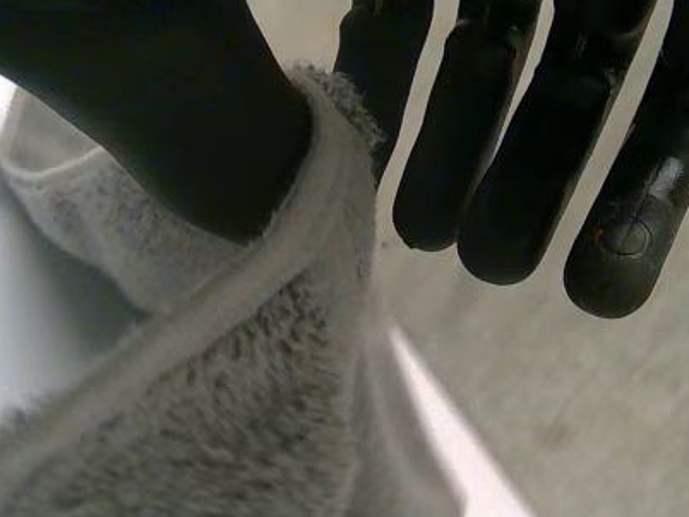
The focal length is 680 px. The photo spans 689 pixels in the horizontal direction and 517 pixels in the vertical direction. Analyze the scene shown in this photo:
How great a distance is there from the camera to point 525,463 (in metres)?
0.666

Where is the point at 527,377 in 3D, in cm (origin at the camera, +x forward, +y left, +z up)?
(67.2, -18.6, -12.2)

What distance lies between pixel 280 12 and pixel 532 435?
0.595m

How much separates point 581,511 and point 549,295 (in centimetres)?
21.6

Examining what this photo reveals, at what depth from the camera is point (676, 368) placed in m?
0.596

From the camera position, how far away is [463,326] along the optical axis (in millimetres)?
714

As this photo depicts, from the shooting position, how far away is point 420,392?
2.262 ft

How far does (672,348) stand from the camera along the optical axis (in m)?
0.599

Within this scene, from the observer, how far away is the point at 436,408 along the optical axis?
26.98 inches

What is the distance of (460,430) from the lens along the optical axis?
0.684 m

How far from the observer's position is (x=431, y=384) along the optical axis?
71.3 centimetres

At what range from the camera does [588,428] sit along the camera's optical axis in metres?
0.635

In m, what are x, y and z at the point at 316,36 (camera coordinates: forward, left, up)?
(0.841, 0.033, 0.268)

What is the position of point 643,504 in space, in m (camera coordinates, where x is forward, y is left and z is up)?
(0.603, -0.282, -0.232)
